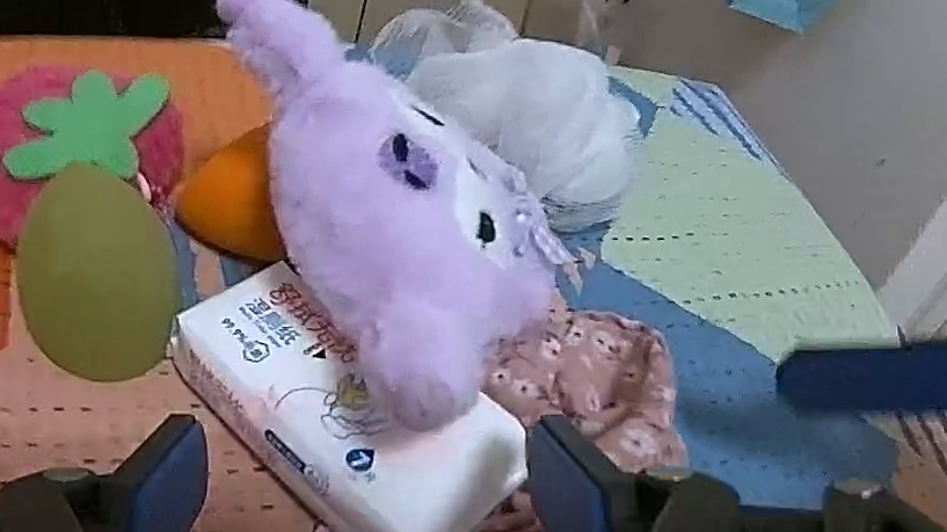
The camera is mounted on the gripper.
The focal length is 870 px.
In a horizontally flipped print of this photo, which half, right or left, should you tell a friend to check for the green egg-shaped cushion @ <94, 261>?

right

Which way, right or left in the image, would the white tissue pack be shoved if the purple plush were pushed straight into it?

left

If a text caption were centered exactly between the white tissue pack and the purple plush, on which side of the caption would the purple plush be: right or left?

right

Turned upside down by a half turn, would the image show the green egg-shaped cushion @ <94, 261> in its left half?

no

